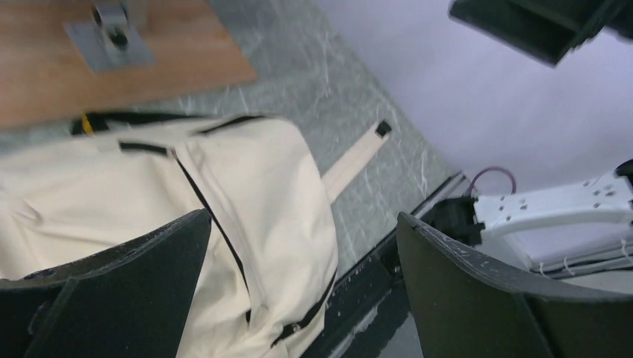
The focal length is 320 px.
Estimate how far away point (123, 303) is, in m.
0.083
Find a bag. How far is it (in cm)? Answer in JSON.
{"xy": [95, 189], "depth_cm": 30.9}
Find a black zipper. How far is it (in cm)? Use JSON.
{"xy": [291, 328], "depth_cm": 39.8}
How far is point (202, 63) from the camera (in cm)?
59.3
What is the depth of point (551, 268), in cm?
73.1
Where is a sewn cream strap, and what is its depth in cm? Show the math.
Pixel: (359, 154)
Edges: (346, 151), (364, 167)
Size in pixels = sqrt((364 - 346)^2 + (167 - 151)^2) = 24 px
Physical size: about 5.0 cm
Depth = focal length * physical size / size in pixels = 320 * 5.0 / 24 = 66.7 cm
